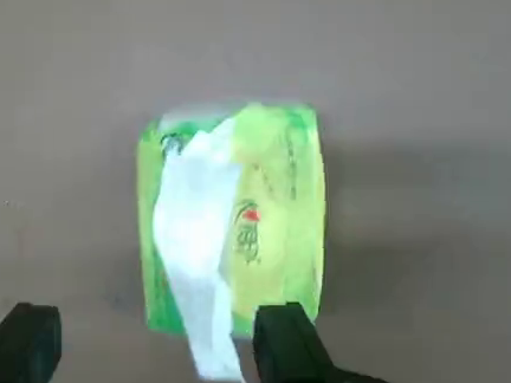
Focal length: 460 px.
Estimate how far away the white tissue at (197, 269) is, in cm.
24.4
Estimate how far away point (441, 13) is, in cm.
28.3
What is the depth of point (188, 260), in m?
0.233
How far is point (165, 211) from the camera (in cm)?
23.9
